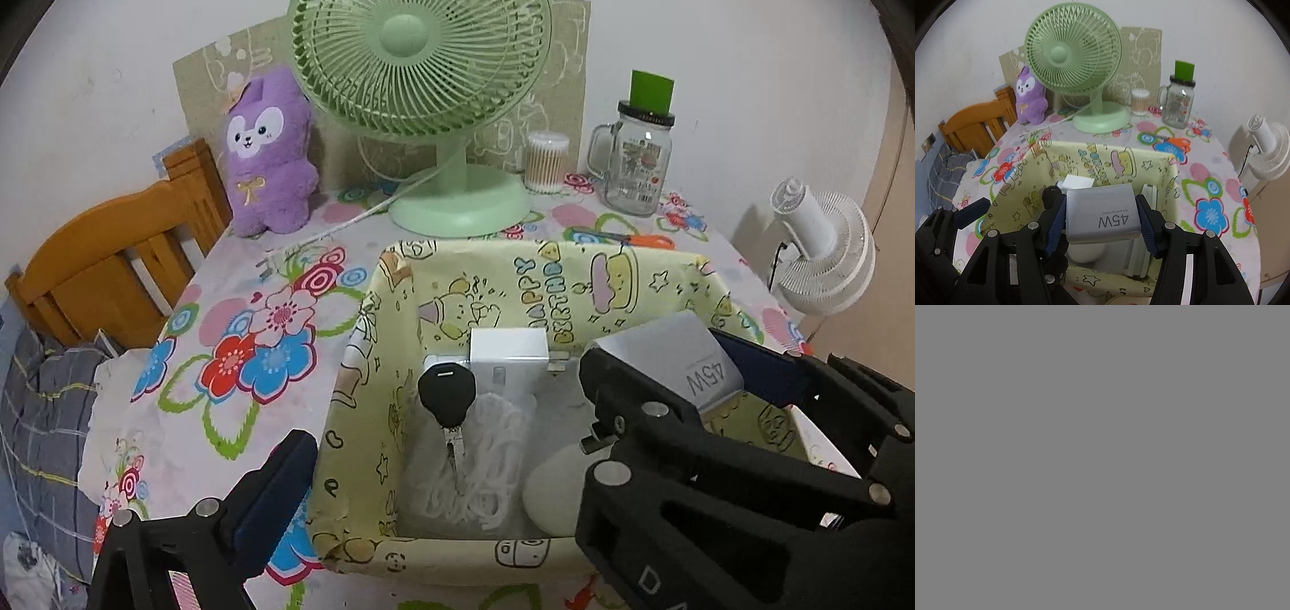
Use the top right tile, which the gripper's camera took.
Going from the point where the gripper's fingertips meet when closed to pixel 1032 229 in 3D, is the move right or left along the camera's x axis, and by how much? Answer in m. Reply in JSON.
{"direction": "left", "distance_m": 0.041}

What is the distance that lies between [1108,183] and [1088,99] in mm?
378

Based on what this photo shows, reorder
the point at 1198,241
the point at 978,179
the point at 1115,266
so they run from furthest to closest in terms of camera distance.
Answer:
the point at 978,179
the point at 1115,266
the point at 1198,241

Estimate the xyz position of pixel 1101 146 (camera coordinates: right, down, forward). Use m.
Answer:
(0.000, -0.018, 0.179)

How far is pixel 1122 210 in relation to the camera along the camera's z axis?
4.02 inches

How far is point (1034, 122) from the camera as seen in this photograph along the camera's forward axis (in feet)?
1.438

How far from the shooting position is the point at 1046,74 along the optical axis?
0.814 ft

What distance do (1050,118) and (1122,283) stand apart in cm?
49.1

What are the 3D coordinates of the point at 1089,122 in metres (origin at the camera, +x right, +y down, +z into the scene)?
(-0.032, -0.101, 0.372)

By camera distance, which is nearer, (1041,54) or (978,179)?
(1041,54)

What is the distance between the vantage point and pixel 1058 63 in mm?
216

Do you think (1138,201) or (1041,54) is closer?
(1138,201)

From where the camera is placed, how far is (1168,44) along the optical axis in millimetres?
305

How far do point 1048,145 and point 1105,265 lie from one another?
18.5 centimetres

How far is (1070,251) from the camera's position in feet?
0.551

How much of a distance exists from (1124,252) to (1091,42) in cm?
32.5

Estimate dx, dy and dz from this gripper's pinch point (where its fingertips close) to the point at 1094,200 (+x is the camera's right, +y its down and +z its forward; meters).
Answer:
(-0.006, -0.006, -0.021)

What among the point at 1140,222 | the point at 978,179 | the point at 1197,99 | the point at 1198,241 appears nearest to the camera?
the point at 1198,241

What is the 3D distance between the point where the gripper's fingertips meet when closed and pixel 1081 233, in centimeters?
4.3

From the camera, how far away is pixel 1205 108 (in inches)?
17.04

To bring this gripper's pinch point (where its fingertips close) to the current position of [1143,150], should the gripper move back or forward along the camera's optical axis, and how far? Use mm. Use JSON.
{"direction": "forward", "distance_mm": 40}

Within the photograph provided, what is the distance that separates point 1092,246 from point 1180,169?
0.217 metres

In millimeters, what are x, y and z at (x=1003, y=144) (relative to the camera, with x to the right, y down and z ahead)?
(-317, -51, 387)

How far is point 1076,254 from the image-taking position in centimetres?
16.6

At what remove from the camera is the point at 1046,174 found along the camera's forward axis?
219mm

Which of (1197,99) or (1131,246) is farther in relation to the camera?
(1197,99)

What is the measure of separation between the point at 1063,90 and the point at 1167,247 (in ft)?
1.056
